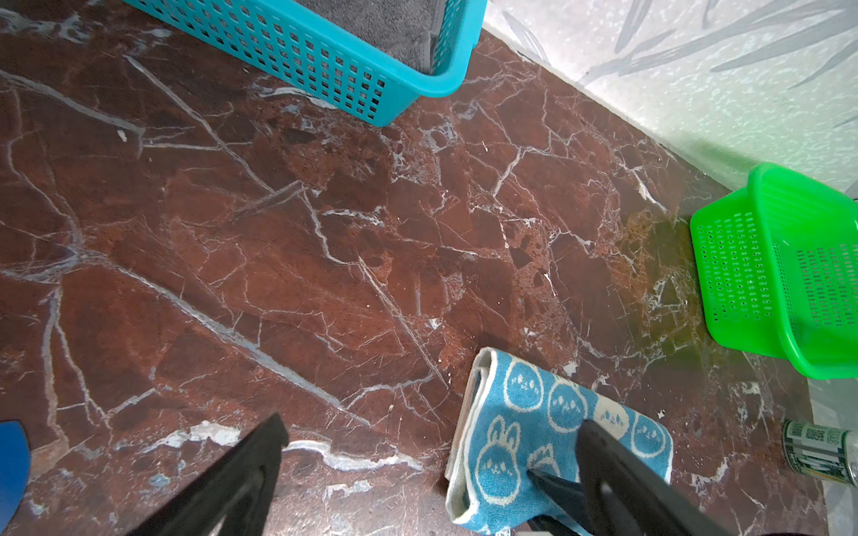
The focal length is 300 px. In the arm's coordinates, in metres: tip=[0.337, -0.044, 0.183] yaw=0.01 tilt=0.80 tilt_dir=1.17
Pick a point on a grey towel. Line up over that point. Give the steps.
Grey towel: pixel (397, 25)
Spot straight below the gripper: (343, 383)
Error right in the picture ≈ 0.019 m
Error up in the picture ≈ 0.282 m
Picture right, in the arm's axes = (cos(yaw), sin(yaw)) = (cos(0.01), sin(0.01)) = (1.000, 0.010)
Picture up, in the arm's axes = (-sin(yaw), cos(yaw)) = (-0.010, 1.000)
Move = error right · picture right + error up · picture up = 0.019 · (1.000, 0.010) + 0.282 · (-0.010, 1.000) = (0.016, 0.282) m
Goal = tip + move = (0.337, -0.044) + (0.016, 0.282) = (0.353, 0.238) m
Distance to move = √(0.016² + 0.282²) = 0.282 m
Already lined up (within 0.02 m)? 0.282 ≥ 0.02, so no
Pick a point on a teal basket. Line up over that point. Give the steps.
Teal basket: pixel (272, 34)
Spot straight below the gripper: (343, 383)
Error right in the picture ≈ -0.074 m
Error up in the picture ≈ 0.229 m
Picture right, in the arm's axes = (cos(yaw), sin(yaw)) = (cos(0.01), sin(0.01)) = (1.000, 0.010)
Picture up, in the arm's axes = (-sin(yaw), cos(yaw)) = (-0.010, 1.000)
Move = error right · picture right + error up · picture up = -0.074 · (1.000, 0.010) + 0.229 · (-0.010, 1.000) = (-0.076, 0.228) m
Goal = tip + move = (0.337, -0.044) + (-0.076, 0.228) = (0.261, 0.184) m
Distance to move = √((-0.076)² + 0.228²) = 0.240 m
Already lined up (within 0.02 m)? 0.240 ≥ 0.02, so no
